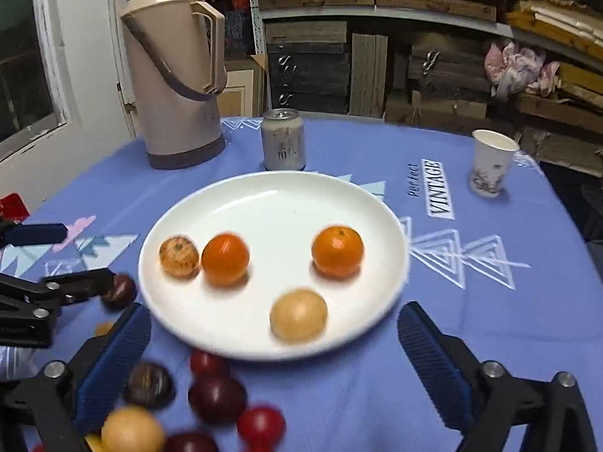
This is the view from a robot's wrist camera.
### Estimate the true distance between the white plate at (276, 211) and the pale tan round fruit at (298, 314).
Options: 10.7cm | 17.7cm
17.7cm

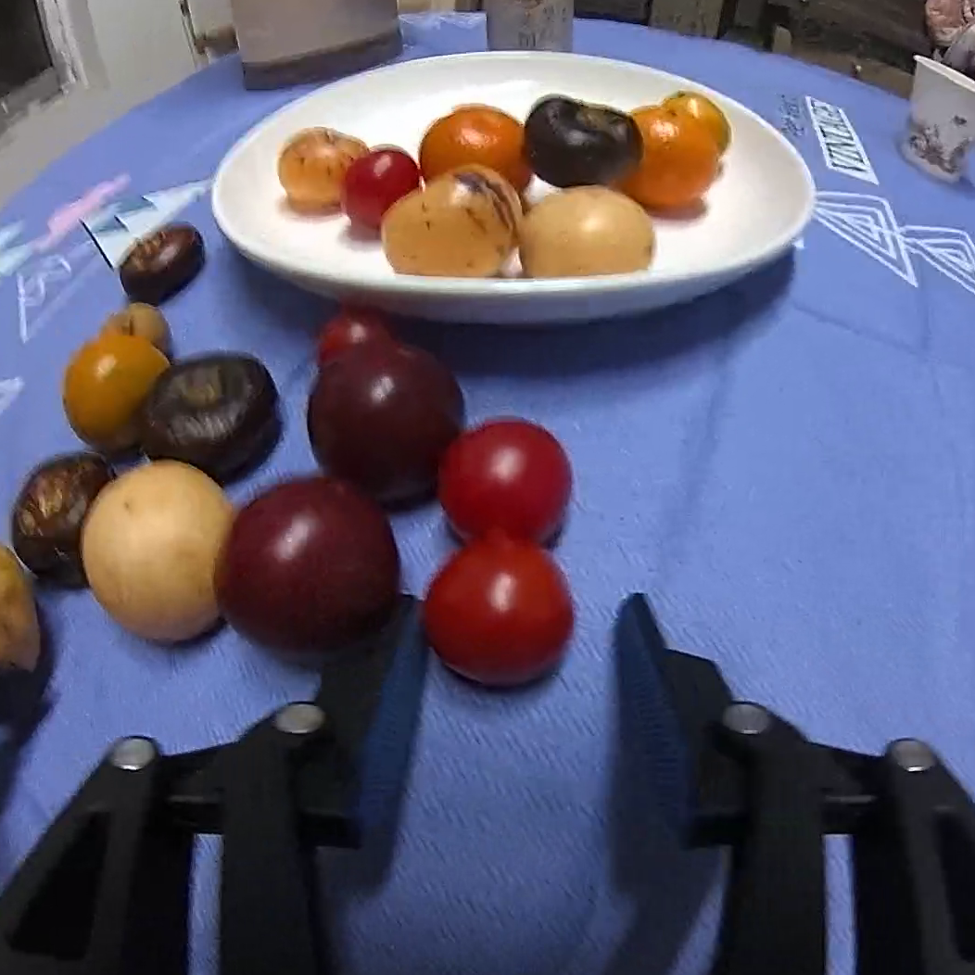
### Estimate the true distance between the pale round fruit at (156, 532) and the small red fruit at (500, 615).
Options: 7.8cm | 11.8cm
7.8cm

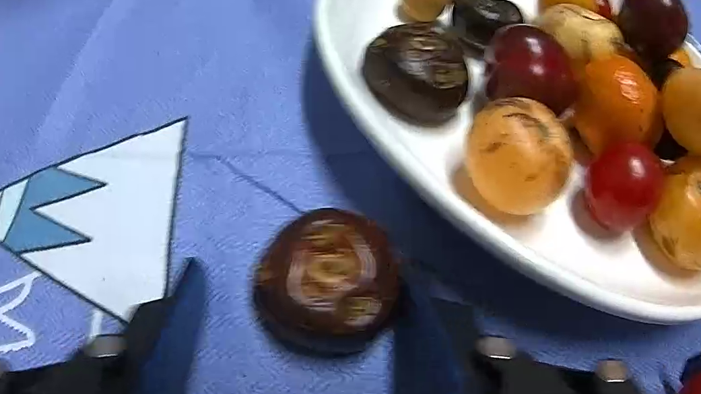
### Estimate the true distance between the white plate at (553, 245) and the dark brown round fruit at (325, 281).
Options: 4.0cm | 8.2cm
8.2cm

